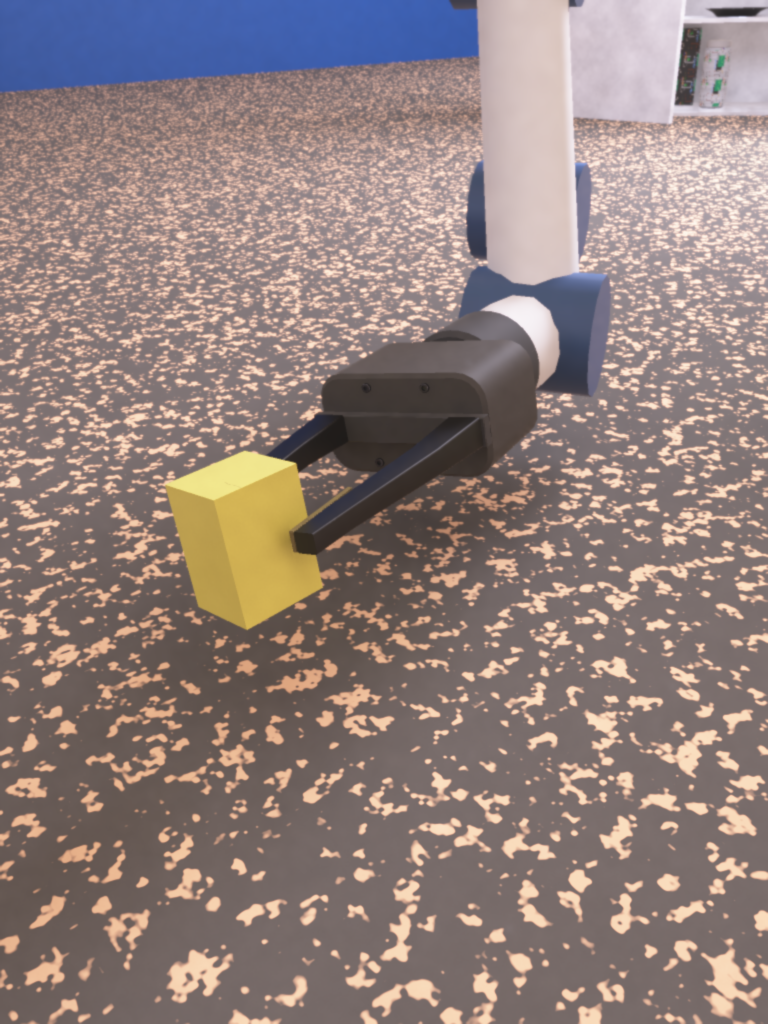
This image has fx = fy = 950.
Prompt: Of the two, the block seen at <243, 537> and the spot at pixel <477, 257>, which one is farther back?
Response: spot at pixel <477, 257>

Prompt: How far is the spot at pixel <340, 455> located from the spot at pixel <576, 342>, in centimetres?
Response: 17.1

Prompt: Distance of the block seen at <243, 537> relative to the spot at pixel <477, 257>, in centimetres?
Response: 49.2

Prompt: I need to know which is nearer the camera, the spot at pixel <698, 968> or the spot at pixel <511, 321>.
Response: spot at pixel <698, 968>

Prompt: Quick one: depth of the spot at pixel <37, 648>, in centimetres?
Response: 46.4

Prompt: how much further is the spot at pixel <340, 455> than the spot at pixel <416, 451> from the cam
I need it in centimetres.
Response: 8.6

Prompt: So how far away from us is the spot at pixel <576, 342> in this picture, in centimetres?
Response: 57.8

